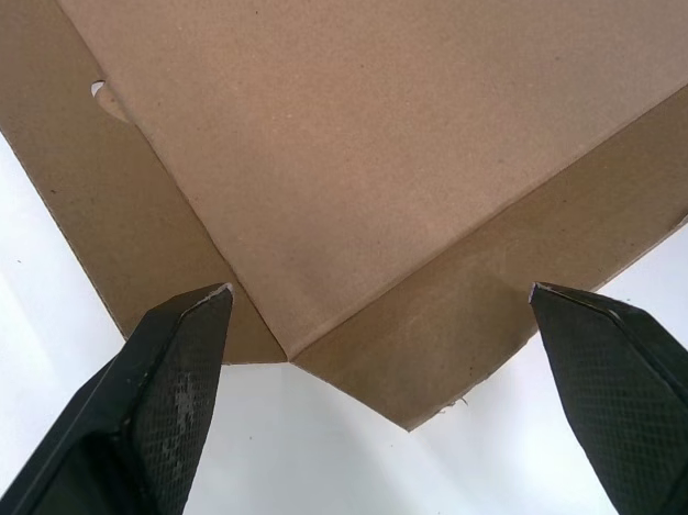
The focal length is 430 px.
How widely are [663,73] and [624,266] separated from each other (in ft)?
0.23

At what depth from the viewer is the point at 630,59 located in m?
0.14

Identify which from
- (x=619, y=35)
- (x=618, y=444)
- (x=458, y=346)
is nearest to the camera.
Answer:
(x=618, y=444)

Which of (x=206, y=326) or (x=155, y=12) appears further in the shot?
(x=155, y=12)

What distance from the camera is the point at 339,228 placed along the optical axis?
0.388ft

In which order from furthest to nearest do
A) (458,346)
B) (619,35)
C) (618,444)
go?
1. (619,35)
2. (458,346)
3. (618,444)

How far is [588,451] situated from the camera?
0.260 ft

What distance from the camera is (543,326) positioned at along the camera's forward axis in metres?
0.09

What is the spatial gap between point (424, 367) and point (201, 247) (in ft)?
0.22

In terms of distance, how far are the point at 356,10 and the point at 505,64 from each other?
5.0cm

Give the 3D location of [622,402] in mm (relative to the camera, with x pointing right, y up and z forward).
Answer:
(45, -23, 70)

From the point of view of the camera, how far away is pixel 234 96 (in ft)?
0.43

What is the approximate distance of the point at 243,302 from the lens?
0.377 feet

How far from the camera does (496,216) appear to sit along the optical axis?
0.391 feet

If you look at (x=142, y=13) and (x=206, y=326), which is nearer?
(x=206, y=326)

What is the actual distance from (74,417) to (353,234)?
7.6 centimetres

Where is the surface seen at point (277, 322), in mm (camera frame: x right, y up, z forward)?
(-17, -17, 113)

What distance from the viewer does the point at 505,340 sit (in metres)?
0.10

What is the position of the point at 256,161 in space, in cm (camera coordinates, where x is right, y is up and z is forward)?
(-2.5, 2.7, 12.4)

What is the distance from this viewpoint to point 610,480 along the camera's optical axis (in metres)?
0.07

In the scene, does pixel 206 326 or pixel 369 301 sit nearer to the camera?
pixel 206 326

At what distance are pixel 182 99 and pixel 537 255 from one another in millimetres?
113

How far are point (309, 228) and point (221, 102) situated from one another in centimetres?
5.0
